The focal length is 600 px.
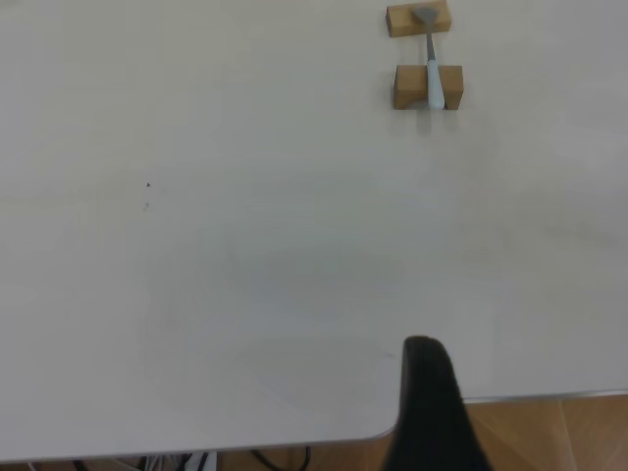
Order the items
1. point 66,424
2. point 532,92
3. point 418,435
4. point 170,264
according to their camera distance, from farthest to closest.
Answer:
point 532,92 > point 170,264 > point 66,424 > point 418,435

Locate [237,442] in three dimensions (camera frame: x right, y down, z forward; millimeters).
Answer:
(-61, 149, 451)

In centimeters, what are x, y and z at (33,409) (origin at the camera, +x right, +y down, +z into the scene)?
(-22.0, 12.9, 46.7)

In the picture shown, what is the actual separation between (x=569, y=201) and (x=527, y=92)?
0.12m

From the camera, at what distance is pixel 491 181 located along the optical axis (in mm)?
546

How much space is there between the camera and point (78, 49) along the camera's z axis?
63.2 cm

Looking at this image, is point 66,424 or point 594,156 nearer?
point 66,424

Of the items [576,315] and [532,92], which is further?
[532,92]

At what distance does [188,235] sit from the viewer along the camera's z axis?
529 mm

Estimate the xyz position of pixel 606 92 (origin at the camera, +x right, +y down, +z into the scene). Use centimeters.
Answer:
(27.7, -14.5, 58.7)

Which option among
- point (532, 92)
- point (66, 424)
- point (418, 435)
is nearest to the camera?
point (418, 435)

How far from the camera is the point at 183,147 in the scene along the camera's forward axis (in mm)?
572

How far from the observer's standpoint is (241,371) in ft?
1.56

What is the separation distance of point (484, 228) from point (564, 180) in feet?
0.30

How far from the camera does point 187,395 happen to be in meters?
0.47

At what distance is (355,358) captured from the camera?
0.48m

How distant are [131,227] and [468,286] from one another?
0.972 feet

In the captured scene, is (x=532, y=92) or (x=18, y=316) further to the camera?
(x=532, y=92)

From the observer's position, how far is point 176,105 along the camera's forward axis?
595 mm

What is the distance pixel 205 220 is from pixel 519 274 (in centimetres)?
27.4

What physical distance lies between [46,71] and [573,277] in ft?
1.78

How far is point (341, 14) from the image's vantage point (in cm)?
64.4

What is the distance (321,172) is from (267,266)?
0.348 feet
